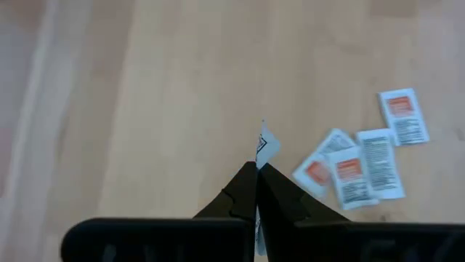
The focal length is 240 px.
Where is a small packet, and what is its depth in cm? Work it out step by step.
Location: (356, 196)
Opposite edges: (343, 150), (360, 206)
Size in pixels = √((360 - 343)² + (206 - 150)²) = 59 px
Real size ≈ 5.3 cm
Depth = focal length · real size / size in pixels = 240 · 5.3 / 59 = 21.6 cm
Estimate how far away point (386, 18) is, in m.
0.23
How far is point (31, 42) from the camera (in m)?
0.24
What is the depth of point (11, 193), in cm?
22.3
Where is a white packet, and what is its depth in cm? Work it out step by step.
Location: (397, 100)
Opposite edges: (395, 90), (412, 143)
Size in pixels = √((412 - 395)² + (143 - 90)²) = 56 px
Real size ≈ 5.3 cm
Depth = focal length · real size / size in pixels = 240 · 5.3 / 56 = 22.7 cm
